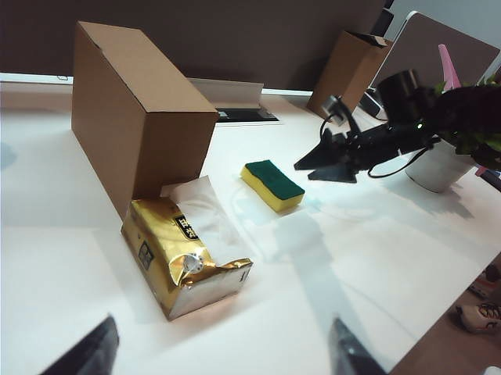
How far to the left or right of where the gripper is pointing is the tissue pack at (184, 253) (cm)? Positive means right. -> -7.1
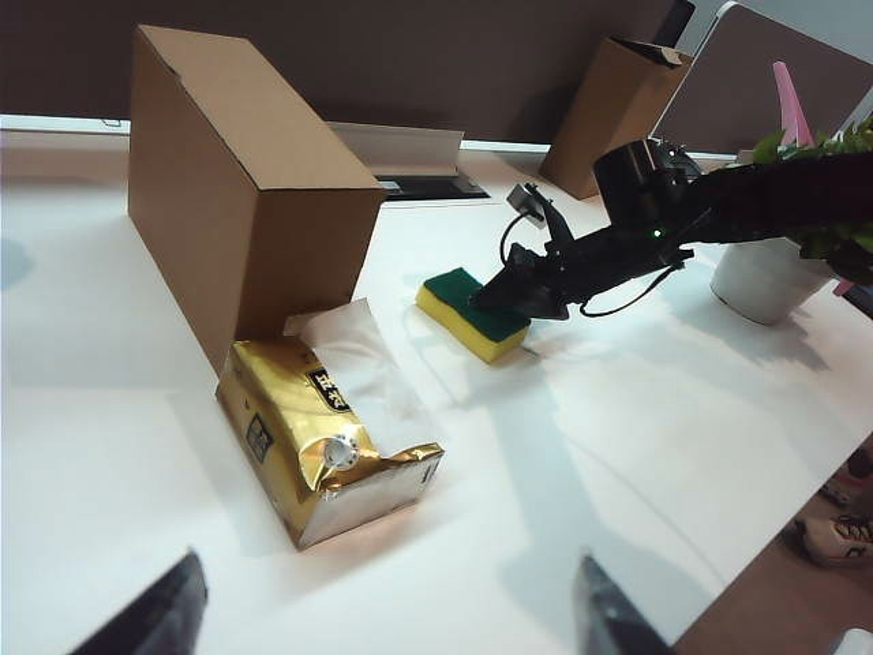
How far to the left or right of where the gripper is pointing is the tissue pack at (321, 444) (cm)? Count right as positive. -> -7.1
